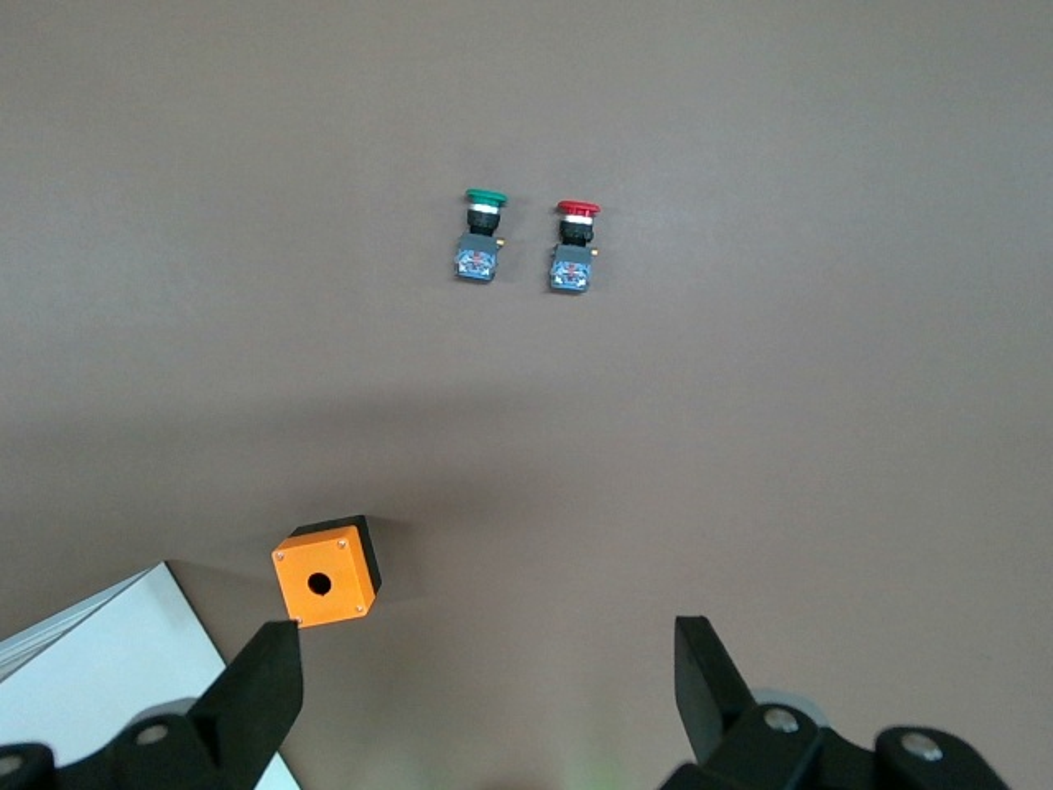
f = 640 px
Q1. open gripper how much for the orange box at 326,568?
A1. 0.089 meters

